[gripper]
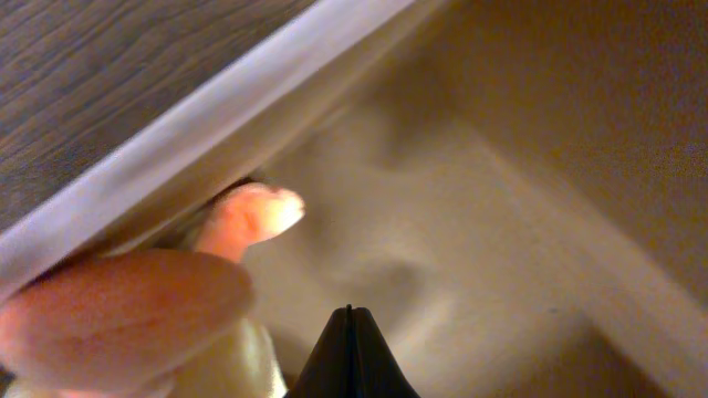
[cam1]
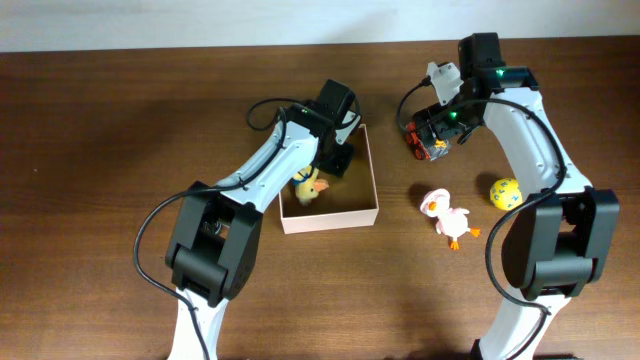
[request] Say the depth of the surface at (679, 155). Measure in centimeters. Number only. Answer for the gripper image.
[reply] 14.0
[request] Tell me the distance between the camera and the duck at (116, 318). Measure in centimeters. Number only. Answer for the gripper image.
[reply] 10.5
